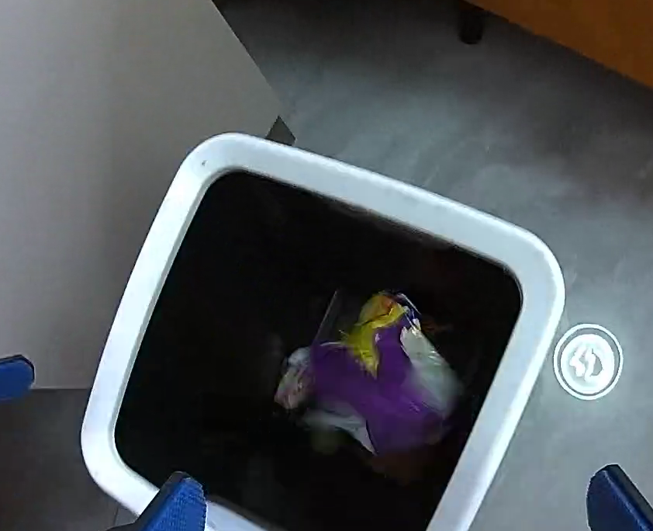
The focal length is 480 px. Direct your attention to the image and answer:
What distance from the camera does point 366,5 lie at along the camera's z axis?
618 mm

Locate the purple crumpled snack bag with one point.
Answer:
(374, 388)

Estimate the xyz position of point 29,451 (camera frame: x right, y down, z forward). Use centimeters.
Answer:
(-48.2, 26.2, 60.8)

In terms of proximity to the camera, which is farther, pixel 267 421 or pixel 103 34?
pixel 267 421

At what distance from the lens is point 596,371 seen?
0.43 m

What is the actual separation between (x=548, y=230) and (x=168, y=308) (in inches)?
15.60

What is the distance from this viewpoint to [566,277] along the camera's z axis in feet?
1.51

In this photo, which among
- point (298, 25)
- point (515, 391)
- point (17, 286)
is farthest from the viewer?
point (298, 25)

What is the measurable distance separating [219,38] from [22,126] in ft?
0.60

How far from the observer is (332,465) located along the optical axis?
1.406ft

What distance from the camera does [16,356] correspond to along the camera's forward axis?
17.2 cm

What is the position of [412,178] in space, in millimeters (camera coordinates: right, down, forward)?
(96, -100, 533)

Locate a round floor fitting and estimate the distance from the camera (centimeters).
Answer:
(588, 361), 43.2 centimeters

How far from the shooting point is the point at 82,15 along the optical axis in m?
0.24

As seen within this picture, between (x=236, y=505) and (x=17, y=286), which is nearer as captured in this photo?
(x=236, y=505)

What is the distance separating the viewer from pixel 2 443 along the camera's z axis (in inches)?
24.85

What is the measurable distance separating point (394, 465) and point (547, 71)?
19.61 inches

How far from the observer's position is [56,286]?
1.034ft

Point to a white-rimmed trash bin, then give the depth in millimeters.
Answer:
(134, 334), 243 millimeters

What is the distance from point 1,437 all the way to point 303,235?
0.68 meters
